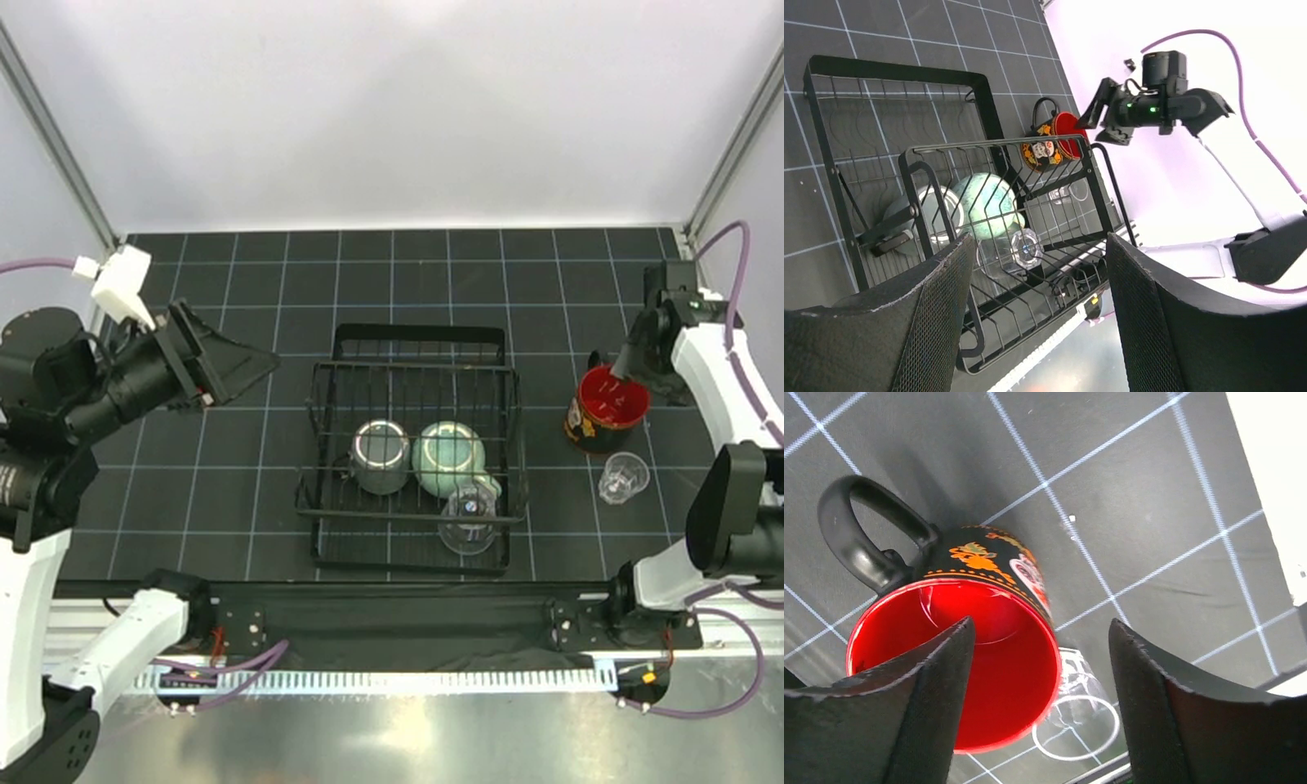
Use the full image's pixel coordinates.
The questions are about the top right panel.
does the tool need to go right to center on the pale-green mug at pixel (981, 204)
no
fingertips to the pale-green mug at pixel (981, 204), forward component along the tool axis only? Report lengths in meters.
0.22
